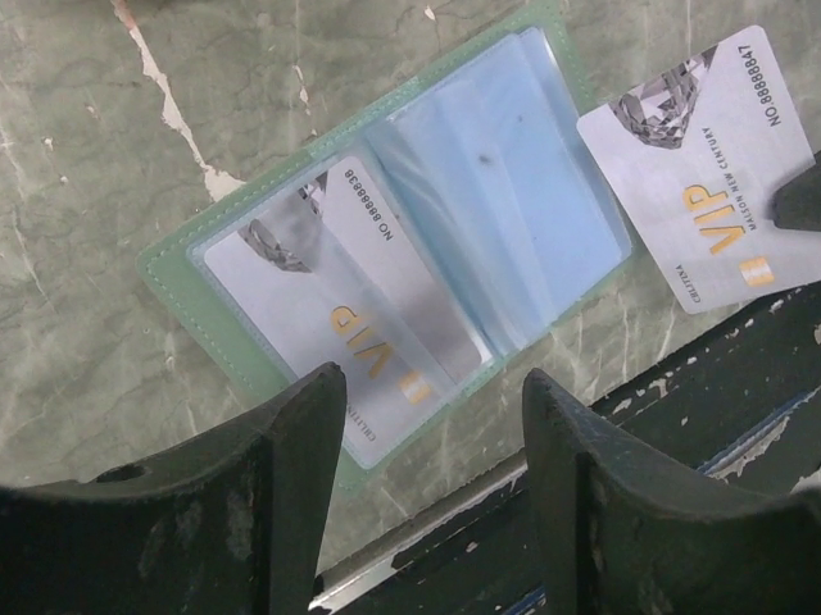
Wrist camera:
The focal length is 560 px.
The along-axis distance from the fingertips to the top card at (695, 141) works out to 5.9 cm.
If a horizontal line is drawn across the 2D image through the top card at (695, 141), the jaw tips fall below it.
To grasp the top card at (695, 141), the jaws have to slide right.
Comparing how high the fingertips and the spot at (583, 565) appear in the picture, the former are higher.
